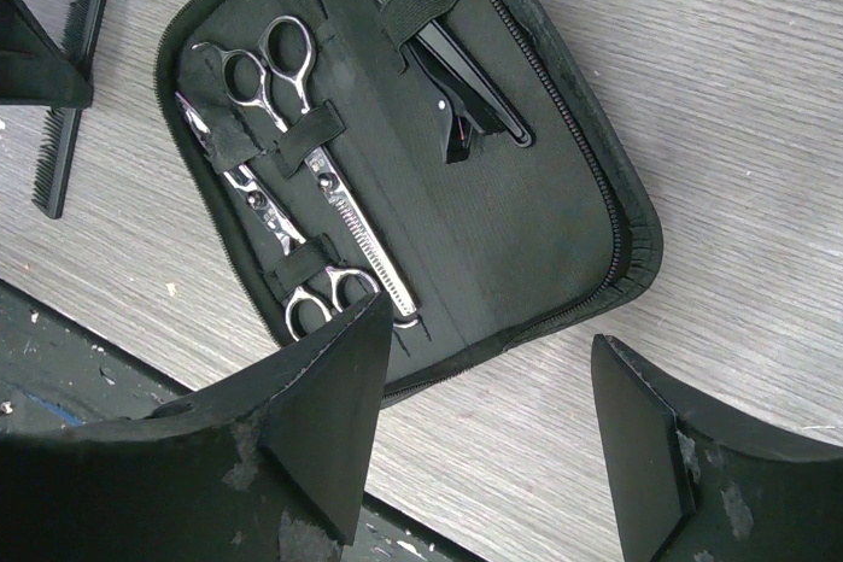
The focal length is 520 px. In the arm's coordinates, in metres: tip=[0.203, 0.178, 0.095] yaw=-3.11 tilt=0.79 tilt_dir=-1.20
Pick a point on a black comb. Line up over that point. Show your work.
Black comb: pixel (62, 124)
Going straight down, the gripper lands at: (541, 302)
Gap right in the picture ~ -0.286 m
Gap up in the picture ~ 0.085 m
Picture right, in the arm's axes = (cos(yaw), sin(yaw)) = (cos(-3.11), sin(-3.11)) = (-1.000, -0.032)
Picture up, in the arm's axes = (-sin(yaw), cos(yaw)) = (0.032, -1.000)
Move = gap right * picture right + gap up * picture up = -0.286 * (-1.000, -0.032) + 0.085 * (0.032, -1.000) = (0.289, -0.076) m
Goal = tip + move = (0.203, 0.178) + (0.289, -0.076) = (0.492, 0.102) m
Length of the move = sqrt(0.289**2 + (-0.076)**2) = 0.299 m
Lined up before the move (within 0.02 m)? 0.299 >= 0.02, so no
